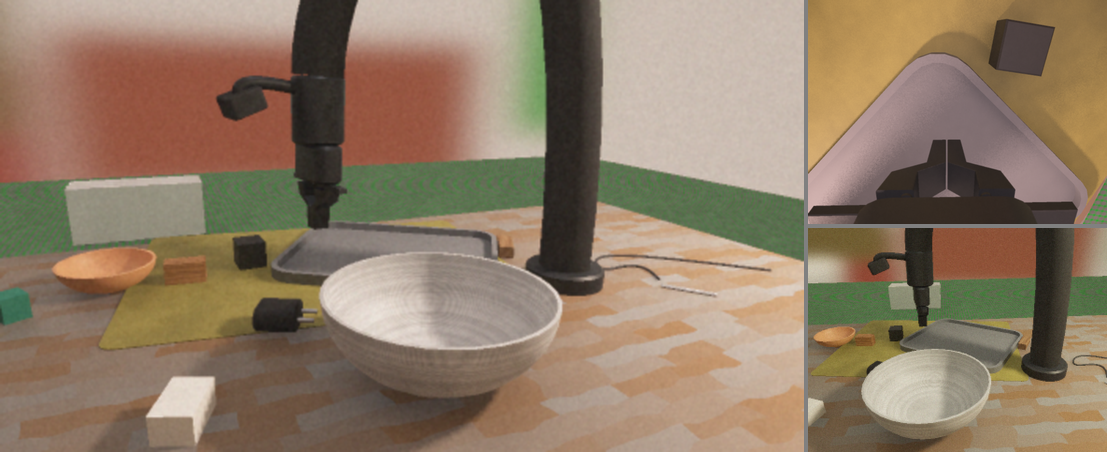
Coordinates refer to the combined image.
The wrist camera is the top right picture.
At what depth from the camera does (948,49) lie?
17.9 cm

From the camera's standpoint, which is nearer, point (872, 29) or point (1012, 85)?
point (872, 29)

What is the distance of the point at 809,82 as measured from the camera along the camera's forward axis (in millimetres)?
184

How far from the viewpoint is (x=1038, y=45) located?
149 millimetres

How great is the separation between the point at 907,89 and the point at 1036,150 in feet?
0.44

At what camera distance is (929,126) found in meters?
0.20

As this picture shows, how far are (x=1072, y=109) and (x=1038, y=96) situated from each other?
1.40 inches

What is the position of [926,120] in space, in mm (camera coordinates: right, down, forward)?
(-28, 8, 197)

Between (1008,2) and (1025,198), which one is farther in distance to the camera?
(1025,198)

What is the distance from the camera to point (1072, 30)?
0.18m

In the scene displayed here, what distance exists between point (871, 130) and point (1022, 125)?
0.435 ft

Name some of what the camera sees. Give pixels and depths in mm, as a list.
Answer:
- cube (1020,46): 148 mm
- tray (940,116): 196 mm

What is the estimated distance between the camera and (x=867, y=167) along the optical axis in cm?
21.1

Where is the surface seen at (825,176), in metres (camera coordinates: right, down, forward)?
(-0.127, 0.061, 0.212)

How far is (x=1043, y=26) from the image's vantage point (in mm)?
145

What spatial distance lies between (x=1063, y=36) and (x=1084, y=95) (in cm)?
5.7

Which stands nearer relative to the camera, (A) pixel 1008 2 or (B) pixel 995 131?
(A) pixel 1008 2

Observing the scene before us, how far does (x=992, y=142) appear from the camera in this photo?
0.680 ft
